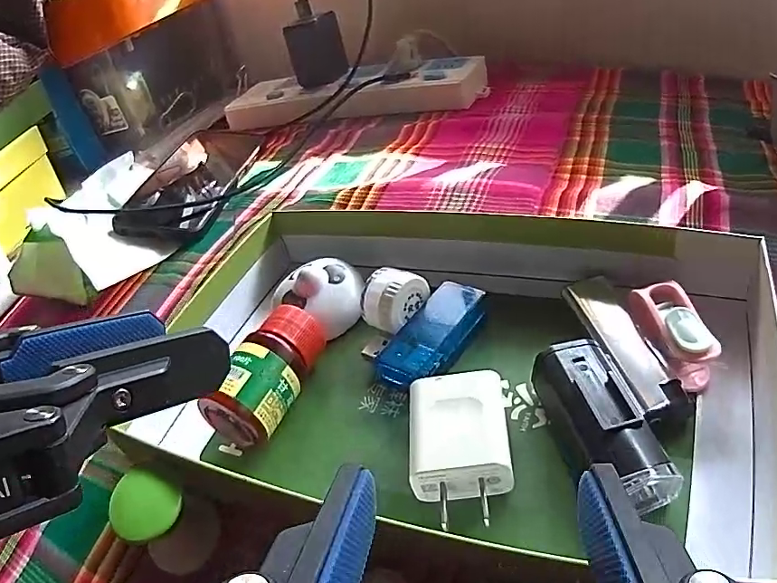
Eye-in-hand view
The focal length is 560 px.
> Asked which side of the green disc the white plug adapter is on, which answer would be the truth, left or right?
right
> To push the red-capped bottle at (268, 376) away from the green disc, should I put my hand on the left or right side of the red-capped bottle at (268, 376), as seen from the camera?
left
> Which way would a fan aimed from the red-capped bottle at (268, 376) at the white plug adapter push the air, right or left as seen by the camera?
right
